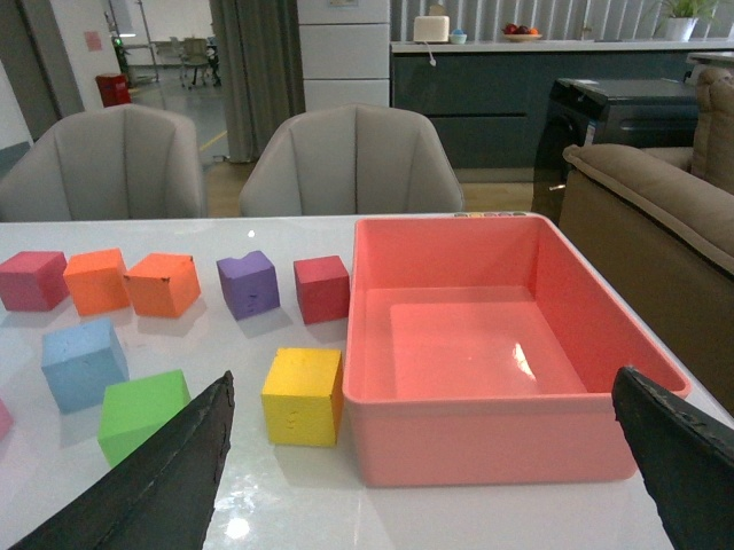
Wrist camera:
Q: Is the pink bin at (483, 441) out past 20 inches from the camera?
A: no
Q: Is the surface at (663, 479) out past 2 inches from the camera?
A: yes
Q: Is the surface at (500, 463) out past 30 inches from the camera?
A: no
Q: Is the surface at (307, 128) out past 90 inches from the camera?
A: no
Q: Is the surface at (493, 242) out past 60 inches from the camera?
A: no
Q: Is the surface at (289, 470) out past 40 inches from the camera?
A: no
